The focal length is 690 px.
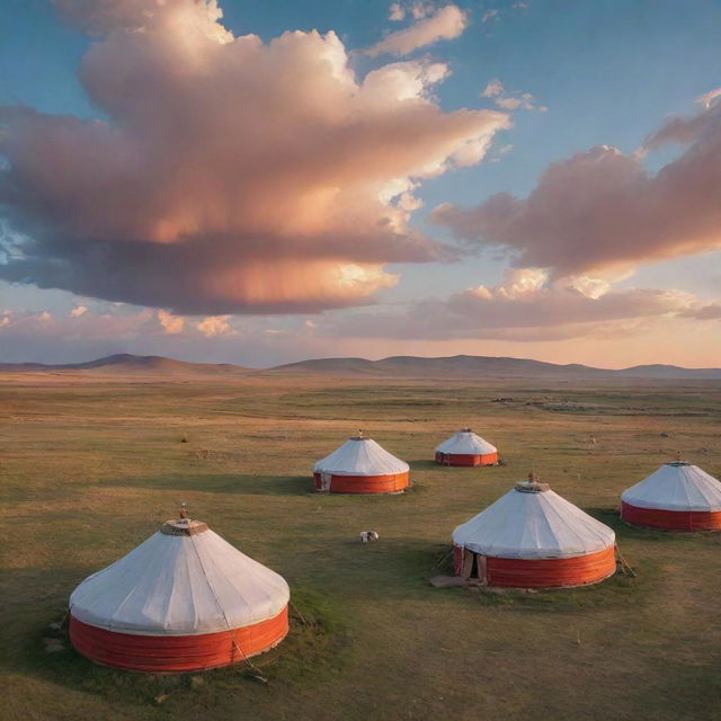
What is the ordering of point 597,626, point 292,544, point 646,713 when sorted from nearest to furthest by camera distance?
point 646,713 < point 597,626 < point 292,544

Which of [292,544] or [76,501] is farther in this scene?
[76,501]

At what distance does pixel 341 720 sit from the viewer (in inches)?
508

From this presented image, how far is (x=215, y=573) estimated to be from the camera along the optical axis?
1602 centimetres

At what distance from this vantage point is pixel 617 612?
18.5m

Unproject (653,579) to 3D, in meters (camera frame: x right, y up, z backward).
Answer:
(9.03, -6.74, -21.20)

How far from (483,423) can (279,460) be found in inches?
1439

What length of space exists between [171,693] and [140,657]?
4.26 feet

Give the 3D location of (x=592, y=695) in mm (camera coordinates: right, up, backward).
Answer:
(4666, -6754, -13891)

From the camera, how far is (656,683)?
1440 centimetres

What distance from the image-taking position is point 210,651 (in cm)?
1485

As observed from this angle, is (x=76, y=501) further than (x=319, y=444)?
No

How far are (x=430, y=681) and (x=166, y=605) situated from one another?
5.90 metres

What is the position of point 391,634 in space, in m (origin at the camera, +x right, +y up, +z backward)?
(0.76, -6.75, -16.95)

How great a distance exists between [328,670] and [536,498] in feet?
31.4

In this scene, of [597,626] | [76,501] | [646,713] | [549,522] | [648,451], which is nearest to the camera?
[646,713]

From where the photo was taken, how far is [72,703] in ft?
44.1

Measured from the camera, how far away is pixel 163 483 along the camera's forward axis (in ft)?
121

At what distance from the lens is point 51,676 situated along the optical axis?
1450cm

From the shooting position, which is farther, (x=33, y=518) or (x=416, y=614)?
(x=33, y=518)

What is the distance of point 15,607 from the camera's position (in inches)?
722

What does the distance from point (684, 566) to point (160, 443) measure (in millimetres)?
40147

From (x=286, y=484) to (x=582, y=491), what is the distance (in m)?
15.4
